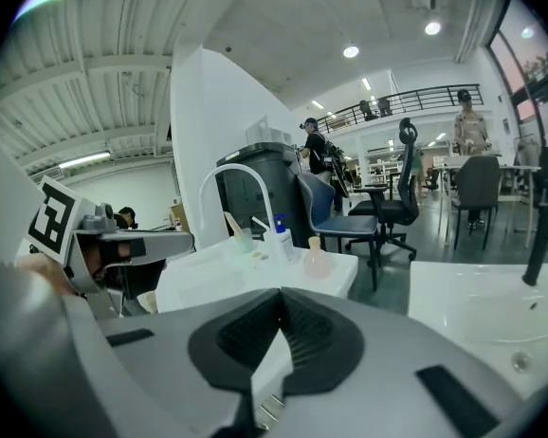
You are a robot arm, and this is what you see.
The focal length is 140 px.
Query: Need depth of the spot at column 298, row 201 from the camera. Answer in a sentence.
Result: By my estimate, the spot at column 298, row 201 is 919 mm from the camera.
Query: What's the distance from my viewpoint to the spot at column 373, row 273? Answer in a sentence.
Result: From the lens, the spot at column 373, row 273 is about 731 mm away.
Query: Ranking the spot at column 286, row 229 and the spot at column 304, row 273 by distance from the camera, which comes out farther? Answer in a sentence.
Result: Of the spot at column 286, row 229 and the spot at column 304, row 273, the camera is farther from the spot at column 286, row 229.
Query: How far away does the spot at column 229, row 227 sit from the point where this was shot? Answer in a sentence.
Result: The camera is separated from the spot at column 229, row 227 by 1095 mm.
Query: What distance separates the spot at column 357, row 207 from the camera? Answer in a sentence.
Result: The z-distance from the camera to the spot at column 357, row 207 is 1130 mm.
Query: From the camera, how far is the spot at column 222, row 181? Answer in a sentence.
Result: The camera is separated from the spot at column 222, row 181 by 1070 mm.
